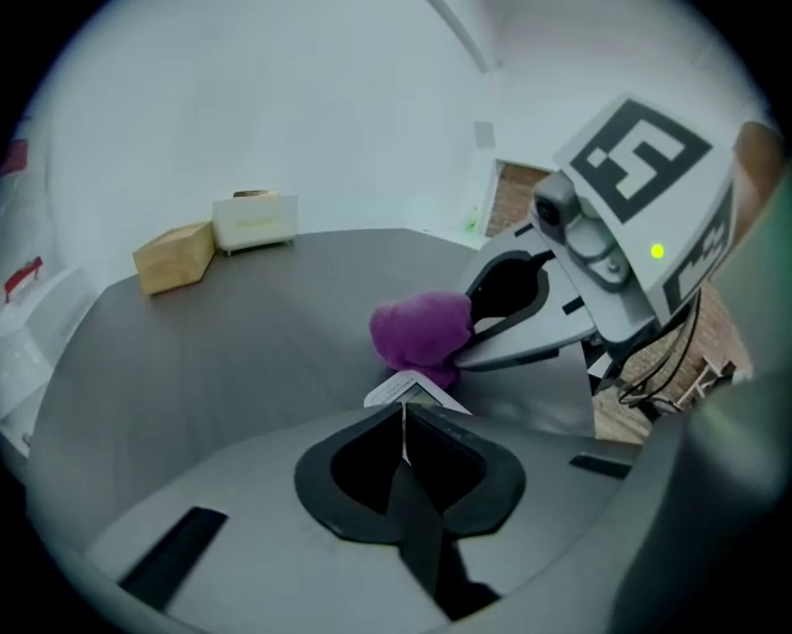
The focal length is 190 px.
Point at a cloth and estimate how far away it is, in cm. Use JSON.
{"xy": [421, 332], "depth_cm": 11.2}
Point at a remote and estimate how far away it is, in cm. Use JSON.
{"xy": [418, 391], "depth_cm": 12.7}
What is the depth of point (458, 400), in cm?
14.3
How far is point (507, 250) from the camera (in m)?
0.118
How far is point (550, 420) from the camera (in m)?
0.128
